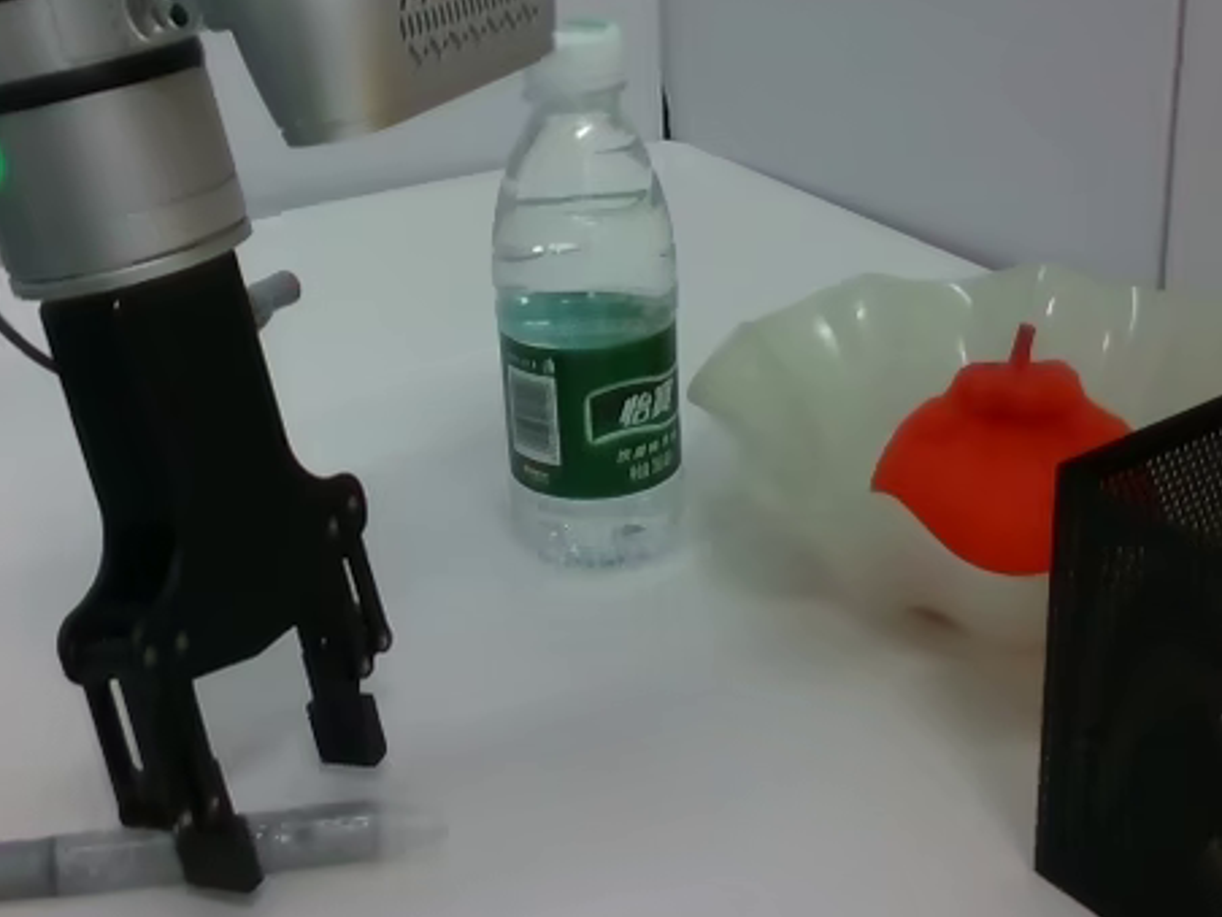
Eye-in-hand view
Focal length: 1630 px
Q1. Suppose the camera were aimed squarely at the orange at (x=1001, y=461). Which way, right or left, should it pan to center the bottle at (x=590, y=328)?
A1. left

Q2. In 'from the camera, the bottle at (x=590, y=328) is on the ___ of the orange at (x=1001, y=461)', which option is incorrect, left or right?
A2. right

